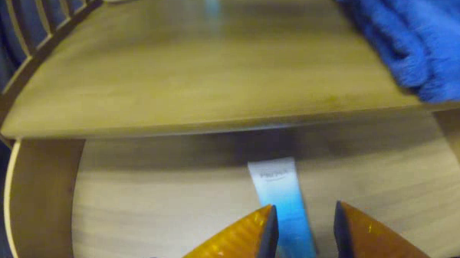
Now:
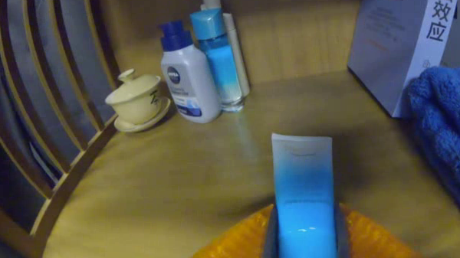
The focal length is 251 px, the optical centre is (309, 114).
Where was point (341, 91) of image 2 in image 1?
out of view
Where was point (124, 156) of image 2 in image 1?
[104, 21]
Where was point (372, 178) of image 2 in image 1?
[310, 28]
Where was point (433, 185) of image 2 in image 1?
[356, 39]
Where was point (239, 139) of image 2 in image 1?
[210, 4]
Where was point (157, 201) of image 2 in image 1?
[136, 39]
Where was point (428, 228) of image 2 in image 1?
[348, 58]
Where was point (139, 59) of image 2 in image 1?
out of view
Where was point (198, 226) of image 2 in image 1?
[170, 47]
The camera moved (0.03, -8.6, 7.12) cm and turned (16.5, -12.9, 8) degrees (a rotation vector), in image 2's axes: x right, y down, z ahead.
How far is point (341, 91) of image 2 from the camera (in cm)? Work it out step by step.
Match in image 1: out of view, so can't triangulate
Depth ~ 31.1 cm
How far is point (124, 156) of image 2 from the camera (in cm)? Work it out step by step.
Match in image 1: (104, 21)
Lens distortion: too large to triangulate
Depth ~ 23.1 cm
